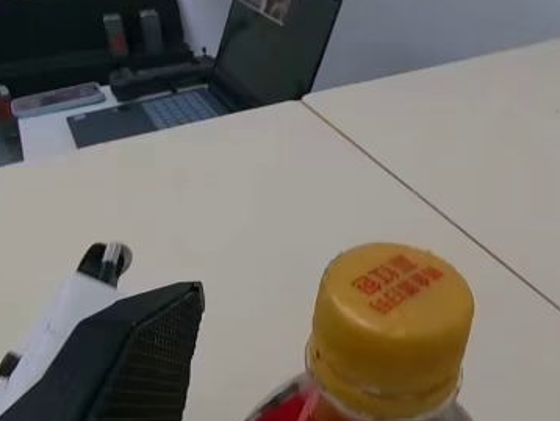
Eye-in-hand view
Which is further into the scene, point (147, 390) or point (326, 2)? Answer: For point (147, 390) versus point (326, 2), the deeper object is point (326, 2).
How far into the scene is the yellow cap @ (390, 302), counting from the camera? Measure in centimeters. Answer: The yellow cap @ (390, 302) has a depth from the camera of 8.9 cm.
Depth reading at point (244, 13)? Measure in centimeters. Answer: The distance from the camera to point (244, 13) comes out to 107.2 cm.
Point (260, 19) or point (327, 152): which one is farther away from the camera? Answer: Of point (260, 19) and point (327, 152), the one sitting further away is point (260, 19).
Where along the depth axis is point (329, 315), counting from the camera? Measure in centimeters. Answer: The picture puts point (329, 315) at a depth of 9.1 cm.
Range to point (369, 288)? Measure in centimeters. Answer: As far as I can tell, point (369, 288) is 9.2 cm from the camera.
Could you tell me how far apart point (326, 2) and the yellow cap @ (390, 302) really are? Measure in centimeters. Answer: In the real scene, point (326, 2) and the yellow cap @ (390, 302) are separated by 90.7 cm, point to point.
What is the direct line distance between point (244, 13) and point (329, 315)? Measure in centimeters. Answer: Measured in 3D, the distance from point (244, 13) to point (329, 315) is 104.4 cm.
